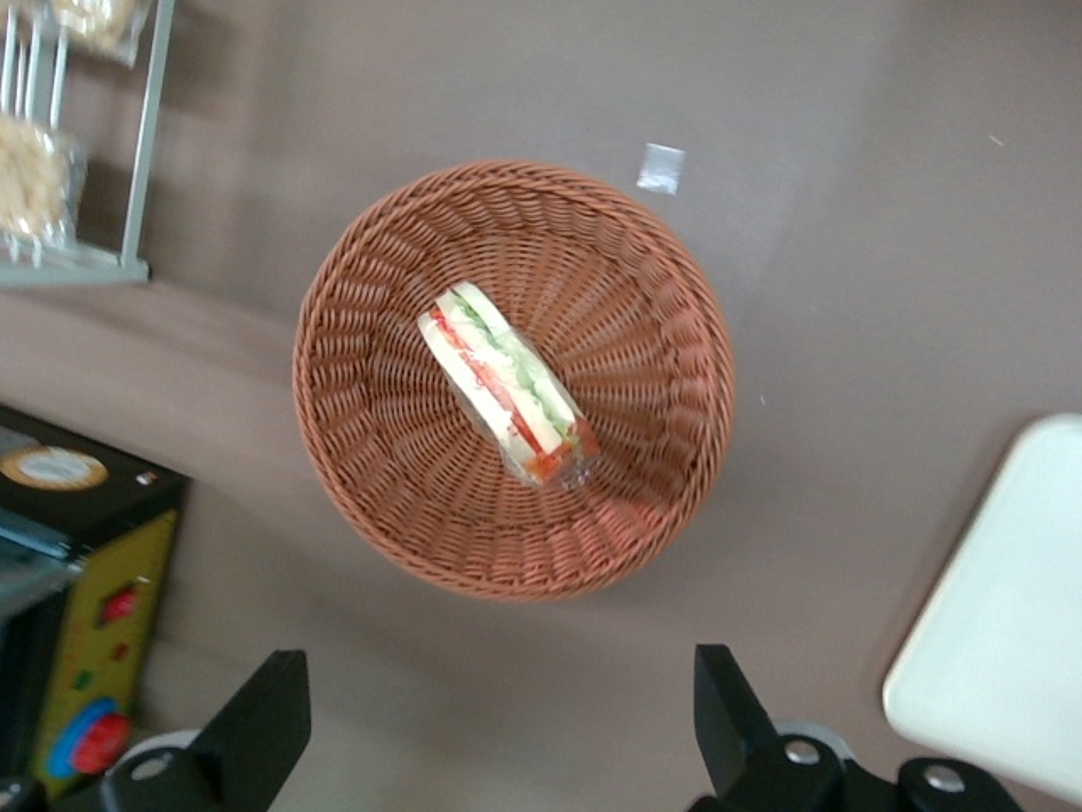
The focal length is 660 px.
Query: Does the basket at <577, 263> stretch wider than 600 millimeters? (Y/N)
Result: N.
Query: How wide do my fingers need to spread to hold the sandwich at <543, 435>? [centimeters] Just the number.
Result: 5.1
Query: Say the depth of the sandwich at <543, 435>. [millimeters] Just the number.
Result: 369
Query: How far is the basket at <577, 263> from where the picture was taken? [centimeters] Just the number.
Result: 45.3
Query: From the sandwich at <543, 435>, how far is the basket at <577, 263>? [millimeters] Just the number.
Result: 146
